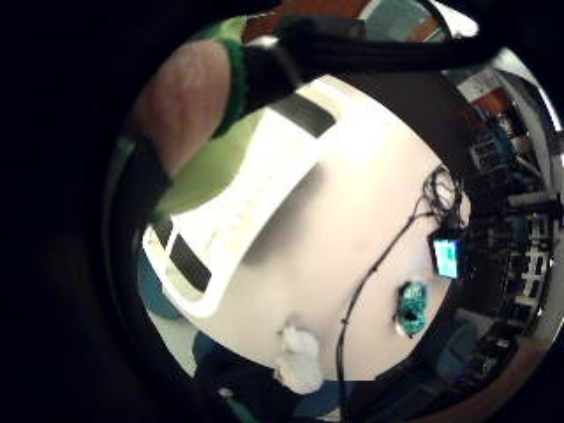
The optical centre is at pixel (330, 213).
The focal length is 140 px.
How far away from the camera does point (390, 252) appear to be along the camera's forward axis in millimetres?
279
